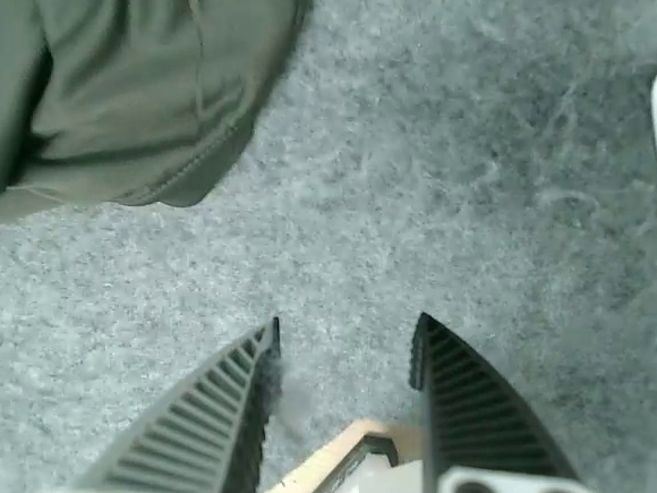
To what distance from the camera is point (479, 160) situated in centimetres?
20.7

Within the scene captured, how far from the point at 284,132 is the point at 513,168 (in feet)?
0.306

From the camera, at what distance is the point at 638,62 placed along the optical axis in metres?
0.198

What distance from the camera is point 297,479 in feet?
0.822

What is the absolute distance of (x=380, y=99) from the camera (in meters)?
0.202

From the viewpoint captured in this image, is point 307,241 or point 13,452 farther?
point 13,452

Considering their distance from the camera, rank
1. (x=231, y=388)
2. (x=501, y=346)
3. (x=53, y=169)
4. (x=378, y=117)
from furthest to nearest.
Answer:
(x=501, y=346), (x=378, y=117), (x=53, y=169), (x=231, y=388)

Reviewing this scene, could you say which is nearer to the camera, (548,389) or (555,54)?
(555,54)

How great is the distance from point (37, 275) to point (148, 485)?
0.179 m

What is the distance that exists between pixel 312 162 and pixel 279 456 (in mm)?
138

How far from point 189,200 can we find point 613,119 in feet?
0.555

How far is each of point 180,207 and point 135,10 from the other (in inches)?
3.02

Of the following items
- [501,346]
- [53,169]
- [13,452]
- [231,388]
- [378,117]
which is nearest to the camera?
[231,388]

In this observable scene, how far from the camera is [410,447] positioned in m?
0.242

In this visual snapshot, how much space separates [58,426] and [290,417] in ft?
0.368

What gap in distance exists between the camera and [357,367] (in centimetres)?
22.6

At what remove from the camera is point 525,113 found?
0.666 ft

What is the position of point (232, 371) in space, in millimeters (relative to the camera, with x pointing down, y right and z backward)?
(26, -20, -106)

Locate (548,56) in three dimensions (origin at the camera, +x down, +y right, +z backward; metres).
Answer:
(-0.073, 0.084, -0.198)

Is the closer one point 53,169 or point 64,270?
point 53,169

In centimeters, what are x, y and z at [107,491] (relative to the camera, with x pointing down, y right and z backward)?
(3.7, -3.3, -7.6)

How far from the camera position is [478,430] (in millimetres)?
89

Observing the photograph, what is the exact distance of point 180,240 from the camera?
218 millimetres
